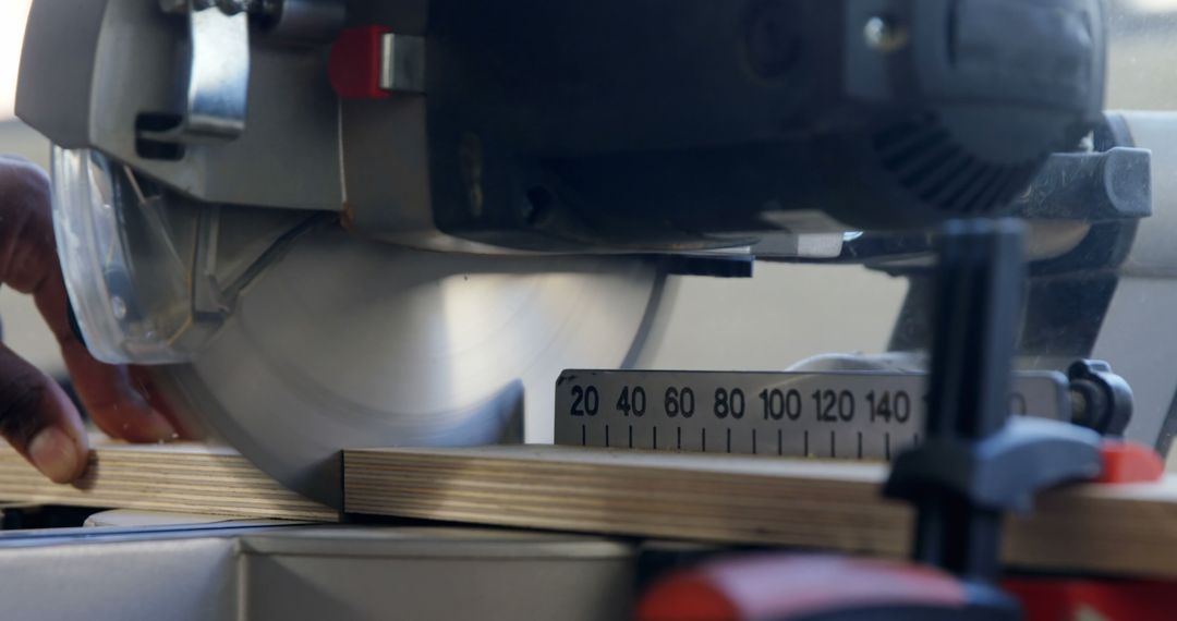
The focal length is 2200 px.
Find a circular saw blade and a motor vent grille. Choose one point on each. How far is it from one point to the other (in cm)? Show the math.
Circular saw blade: at (407, 352), depth ≈ 92.7 cm
Motor vent grille: at (946, 169), depth ≈ 74.4 cm
Offset in the image plane ≈ 20.8 cm
Depth offset = 92.7 − 74.4 = 18.3 cm
Total distance = √(offset in the image plane² + depth offset²) = √(20.8² + 18.3²) = 27.7 cm
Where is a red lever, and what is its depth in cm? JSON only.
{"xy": [358, 62], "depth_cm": 85.9}
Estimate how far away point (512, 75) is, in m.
0.82
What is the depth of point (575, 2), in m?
0.80
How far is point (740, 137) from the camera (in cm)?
76.0
